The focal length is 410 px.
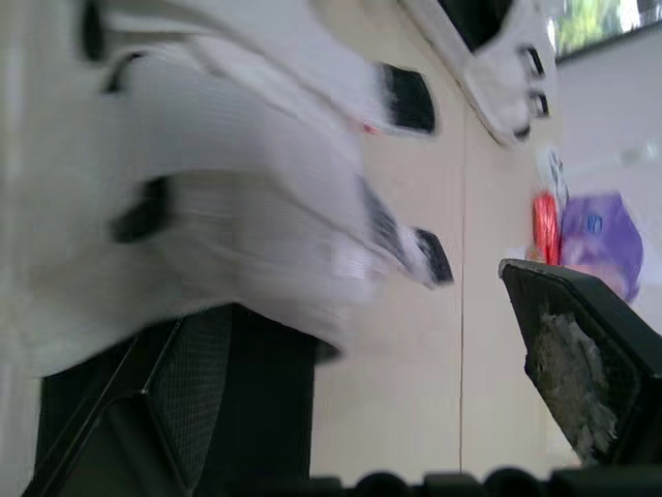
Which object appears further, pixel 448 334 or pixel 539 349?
pixel 448 334

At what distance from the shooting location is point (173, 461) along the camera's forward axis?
0.212ft

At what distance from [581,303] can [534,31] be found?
0.321 metres

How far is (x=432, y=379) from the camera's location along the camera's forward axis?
0.238m

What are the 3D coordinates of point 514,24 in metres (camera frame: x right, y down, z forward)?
(0.141, -0.173, 0.307)

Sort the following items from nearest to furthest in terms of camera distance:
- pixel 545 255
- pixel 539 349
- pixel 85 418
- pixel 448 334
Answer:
1. pixel 85 418
2. pixel 539 349
3. pixel 448 334
4. pixel 545 255

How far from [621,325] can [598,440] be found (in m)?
0.019

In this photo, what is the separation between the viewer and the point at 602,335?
0.207 ft

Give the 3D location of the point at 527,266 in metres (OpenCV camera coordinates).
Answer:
(0.044, 0.004, 0.090)

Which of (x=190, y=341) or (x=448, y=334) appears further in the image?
(x=448, y=334)

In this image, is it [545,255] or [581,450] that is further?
[545,255]

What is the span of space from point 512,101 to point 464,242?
0.465 feet

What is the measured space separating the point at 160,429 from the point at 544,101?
1.272 feet

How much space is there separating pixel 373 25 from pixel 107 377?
0.243 meters

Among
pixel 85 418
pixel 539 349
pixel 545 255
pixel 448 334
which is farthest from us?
pixel 545 255

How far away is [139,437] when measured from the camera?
0.198ft

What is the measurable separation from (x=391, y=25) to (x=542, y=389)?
24.4cm

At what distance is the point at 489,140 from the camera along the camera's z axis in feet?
1.206

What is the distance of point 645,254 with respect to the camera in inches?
17.59

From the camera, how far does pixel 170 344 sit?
6.4 cm

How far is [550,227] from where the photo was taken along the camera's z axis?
451mm

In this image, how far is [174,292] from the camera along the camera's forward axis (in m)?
0.069

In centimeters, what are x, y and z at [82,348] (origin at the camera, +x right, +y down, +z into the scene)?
(-4.3, 1.7, 6.9)
